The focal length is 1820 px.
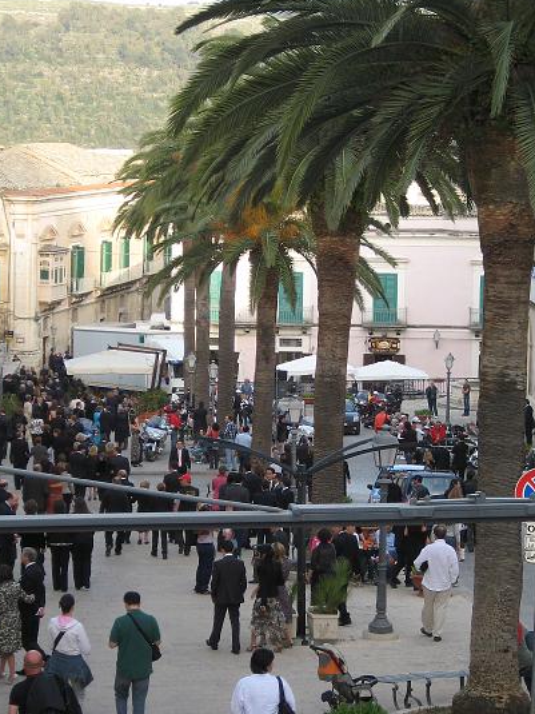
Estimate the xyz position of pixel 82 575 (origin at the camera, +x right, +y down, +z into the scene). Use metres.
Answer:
(-2.46, 2.91, 24.13)

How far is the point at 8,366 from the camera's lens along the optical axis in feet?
223

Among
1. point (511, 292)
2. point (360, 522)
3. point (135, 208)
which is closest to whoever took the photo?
point (360, 522)

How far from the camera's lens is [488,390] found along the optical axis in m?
16.1

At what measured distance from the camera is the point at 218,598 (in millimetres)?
19915

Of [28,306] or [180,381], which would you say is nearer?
[180,381]

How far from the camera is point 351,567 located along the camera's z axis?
948 inches

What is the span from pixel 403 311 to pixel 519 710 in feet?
175

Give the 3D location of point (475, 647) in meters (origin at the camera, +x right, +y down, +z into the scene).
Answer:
(1.86, 2.59, 16.23)

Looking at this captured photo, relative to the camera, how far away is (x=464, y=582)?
1059 inches

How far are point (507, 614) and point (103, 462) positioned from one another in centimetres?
1392

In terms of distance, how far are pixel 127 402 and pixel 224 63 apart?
3426cm

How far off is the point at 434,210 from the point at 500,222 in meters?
9.59

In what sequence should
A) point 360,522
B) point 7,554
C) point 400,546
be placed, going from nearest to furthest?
point 360,522
point 7,554
point 400,546

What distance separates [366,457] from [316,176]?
97.9ft

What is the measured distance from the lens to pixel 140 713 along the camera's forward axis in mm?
15724

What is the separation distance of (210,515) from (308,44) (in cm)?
793

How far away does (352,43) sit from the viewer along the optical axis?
51.3 ft

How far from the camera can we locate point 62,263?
76678 mm

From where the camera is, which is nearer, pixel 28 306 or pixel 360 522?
pixel 360 522

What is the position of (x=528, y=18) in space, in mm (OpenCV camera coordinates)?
(2143, -2777, 14987)

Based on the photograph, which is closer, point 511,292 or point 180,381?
point 511,292

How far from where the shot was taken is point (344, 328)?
25314 millimetres
